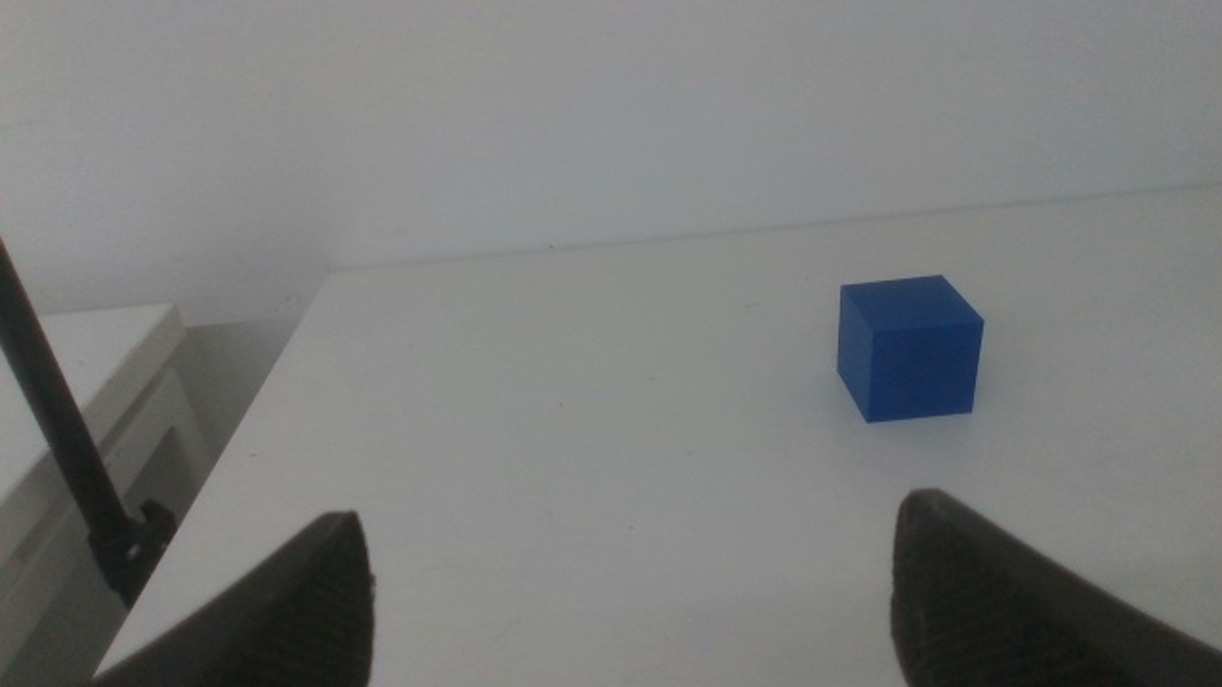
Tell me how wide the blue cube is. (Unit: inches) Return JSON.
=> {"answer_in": 2.6}
